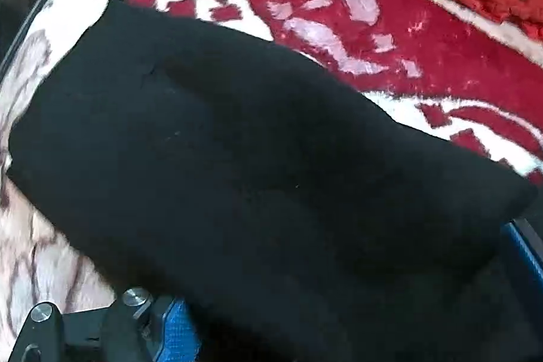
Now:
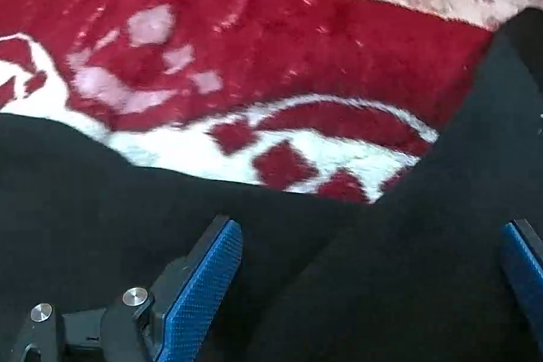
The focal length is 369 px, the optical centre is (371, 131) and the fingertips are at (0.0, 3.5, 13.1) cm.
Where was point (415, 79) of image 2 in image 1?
[539, 111]
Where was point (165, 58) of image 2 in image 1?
[373, 38]
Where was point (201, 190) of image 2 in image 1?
[443, 144]
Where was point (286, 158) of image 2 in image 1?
[472, 141]
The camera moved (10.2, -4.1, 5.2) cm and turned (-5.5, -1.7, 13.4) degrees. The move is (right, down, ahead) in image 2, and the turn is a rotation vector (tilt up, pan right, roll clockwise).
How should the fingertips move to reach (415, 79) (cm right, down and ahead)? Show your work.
In image 1: (539, 111)
Lens distortion: too large to triangulate
Depth ≈ 20.1 cm
Right of the camera = (x - centre x) * depth / focal length = (415 - 371) * 20.1 / 369 = 2.4 cm
Down from the camera = (y - centre y) * depth / focal length = (79 - 131) * 20.1 / 369 = -2.8 cm
Offset = (right, down, depth) - fingertips = (2.4, -2.8, 20.1) - (0.0, 3.5, 13.1) = (2.4, -6.3, 7.0) cm
Between the fingers? no
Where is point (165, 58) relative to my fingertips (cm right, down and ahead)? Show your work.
In image 1: (373, 38)
Lens distortion: too large to triangulate
Depth ≈ 17.3 cm
Right of the camera ≈ -11.0 cm
Down from the camera ≈ -3.9 cm
Offset = (right, down, depth) - fingertips = (-11.0, -3.9, 17.3) - (0.0, 3.5, 13.1) = (-11.0, -7.4, 4.2) cm
Between the fingers? no
